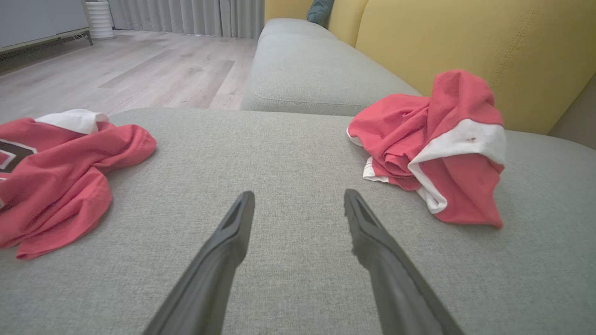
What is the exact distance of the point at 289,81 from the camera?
62.2cm

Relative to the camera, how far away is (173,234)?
0.19m

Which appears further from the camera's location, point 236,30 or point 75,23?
point 236,30

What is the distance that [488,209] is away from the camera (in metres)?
0.20

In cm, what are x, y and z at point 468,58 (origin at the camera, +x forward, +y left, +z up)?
(59.2, -45.8, 31.9)

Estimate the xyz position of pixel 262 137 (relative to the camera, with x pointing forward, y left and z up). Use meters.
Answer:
(0.320, 0.050, 0.056)

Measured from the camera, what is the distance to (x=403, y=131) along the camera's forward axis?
0.25m

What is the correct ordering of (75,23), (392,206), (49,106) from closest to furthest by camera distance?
(392,206)
(49,106)
(75,23)

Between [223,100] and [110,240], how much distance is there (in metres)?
1.33

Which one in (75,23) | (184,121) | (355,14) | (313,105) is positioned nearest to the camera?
(184,121)

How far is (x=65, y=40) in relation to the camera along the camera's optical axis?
2164 millimetres

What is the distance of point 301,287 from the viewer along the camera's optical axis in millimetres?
166

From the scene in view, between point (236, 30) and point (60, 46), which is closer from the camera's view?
point (60, 46)

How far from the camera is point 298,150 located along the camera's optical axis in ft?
0.99

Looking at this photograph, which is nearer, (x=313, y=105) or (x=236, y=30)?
(x=313, y=105)

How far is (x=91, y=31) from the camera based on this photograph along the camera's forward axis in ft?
7.49

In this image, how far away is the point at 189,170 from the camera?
0.25 m

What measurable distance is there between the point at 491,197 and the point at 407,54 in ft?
2.85

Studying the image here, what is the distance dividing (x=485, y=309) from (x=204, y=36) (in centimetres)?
375.2

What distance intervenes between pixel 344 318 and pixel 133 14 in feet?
13.84

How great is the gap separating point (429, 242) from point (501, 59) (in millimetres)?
589

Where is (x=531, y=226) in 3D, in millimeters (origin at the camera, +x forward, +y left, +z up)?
(228, -246, -52)

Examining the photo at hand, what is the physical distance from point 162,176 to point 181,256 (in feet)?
0.35
